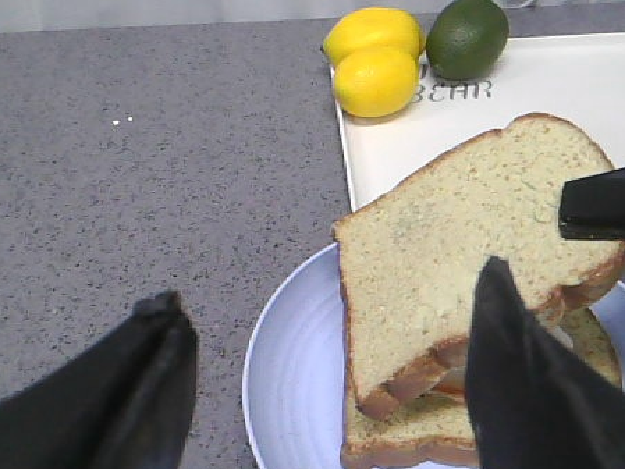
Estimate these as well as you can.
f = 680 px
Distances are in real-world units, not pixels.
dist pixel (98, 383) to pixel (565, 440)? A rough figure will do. 2 in
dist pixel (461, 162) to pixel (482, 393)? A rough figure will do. 10 in
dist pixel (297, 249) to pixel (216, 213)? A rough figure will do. 3 in
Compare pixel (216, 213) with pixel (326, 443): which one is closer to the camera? pixel (326, 443)
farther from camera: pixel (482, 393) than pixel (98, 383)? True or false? true
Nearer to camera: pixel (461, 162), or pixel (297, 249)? pixel (461, 162)
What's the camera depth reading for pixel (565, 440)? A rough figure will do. 3 in
